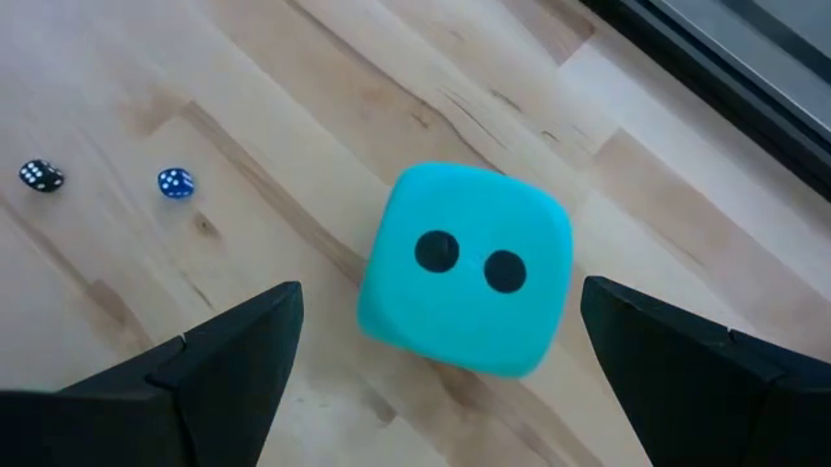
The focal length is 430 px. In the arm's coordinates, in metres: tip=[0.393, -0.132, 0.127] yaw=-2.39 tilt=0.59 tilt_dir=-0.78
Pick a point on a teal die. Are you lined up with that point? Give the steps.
Teal die: pixel (465, 284)
Where the gripper would land: (444, 311)
Offset right in the picture ≈ 0.009 m
Offset up in the picture ≈ 0.011 m
Picture right, in the arm's axes = (cos(yaw), sin(yaw)) = (cos(-2.39), sin(-2.39)) = (-0.731, -0.683)
Picture up, in the arm's axes = (-sin(yaw), cos(yaw)) = (0.683, -0.731)
Move = offset right × picture right + offset up × picture up = 0.009 × (-0.731, -0.683) + 0.011 × (0.683, -0.731) = (0.001, -0.014) m
New position = tip + move = (0.393, -0.132) + (0.001, -0.014) = (0.394, -0.146) m
Distance to move = √(0.001² + (-0.014)²) = 0.014 m
Lined up (within 0.02 m)? 0.014 < 0.02, so yes
